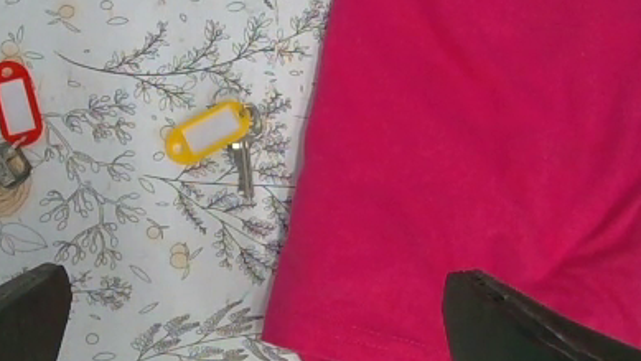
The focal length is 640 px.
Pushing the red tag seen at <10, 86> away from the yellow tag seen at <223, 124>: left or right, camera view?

left

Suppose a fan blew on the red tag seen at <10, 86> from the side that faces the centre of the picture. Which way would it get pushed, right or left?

left

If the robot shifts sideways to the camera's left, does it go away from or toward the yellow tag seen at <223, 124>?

toward

